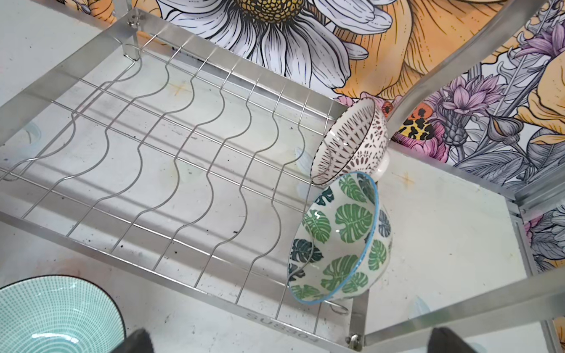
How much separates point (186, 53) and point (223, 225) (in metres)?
0.243

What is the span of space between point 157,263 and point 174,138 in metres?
0.158

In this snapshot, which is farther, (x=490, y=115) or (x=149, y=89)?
(x=490, y=115)

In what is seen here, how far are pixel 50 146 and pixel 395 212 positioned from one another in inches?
17.34

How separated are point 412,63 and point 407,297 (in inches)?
12.08

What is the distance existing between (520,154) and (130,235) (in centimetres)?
61.2

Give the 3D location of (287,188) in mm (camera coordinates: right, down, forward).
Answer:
(7, 16, 378)

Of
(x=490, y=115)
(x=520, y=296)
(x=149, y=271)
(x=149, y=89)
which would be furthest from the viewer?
(x=490, y=115)

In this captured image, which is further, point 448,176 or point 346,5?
point 448,176

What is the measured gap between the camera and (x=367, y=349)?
0.230 metres

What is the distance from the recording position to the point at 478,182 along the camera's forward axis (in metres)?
0.527

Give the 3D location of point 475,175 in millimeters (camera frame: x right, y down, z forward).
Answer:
(375, 0, 536)

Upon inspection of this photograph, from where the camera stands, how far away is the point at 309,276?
0.911 ft

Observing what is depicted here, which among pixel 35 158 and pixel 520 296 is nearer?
pixel 520 296

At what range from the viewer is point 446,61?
0.896 feet

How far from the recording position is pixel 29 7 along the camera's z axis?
1.411 feet

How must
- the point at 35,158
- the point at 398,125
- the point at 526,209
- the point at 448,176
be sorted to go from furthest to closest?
the point at 526,209 > the point at 448,176 > the point at 398,125 > the point at 35,158

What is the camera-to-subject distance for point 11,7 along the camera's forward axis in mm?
421

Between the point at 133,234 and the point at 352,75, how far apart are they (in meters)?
0.369

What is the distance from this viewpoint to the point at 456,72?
274 millimetres

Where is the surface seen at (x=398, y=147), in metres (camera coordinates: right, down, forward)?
(0.214, -0.048, 0.515)

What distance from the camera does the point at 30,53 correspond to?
1.273 feet

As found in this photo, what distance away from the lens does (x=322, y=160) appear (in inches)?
14.95
